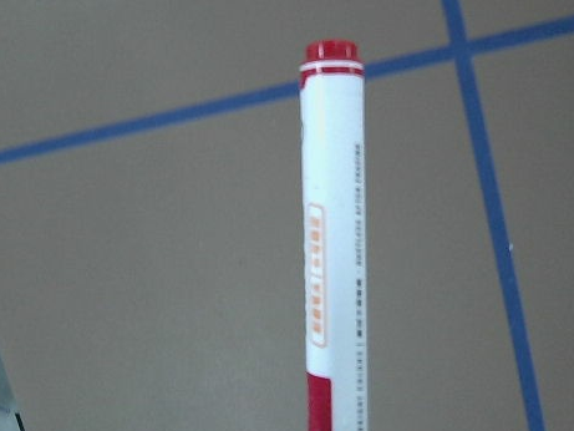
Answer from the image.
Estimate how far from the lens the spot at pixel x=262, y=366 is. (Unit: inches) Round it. About 17 in.
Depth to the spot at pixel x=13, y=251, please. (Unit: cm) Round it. About 45 cm.
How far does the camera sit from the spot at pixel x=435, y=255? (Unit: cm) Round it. About 37 cm.
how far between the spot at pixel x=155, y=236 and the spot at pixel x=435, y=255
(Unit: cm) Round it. About 20 cm.
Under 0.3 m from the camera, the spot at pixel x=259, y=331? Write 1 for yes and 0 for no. 0
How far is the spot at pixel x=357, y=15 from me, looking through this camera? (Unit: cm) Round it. About 35 cm.
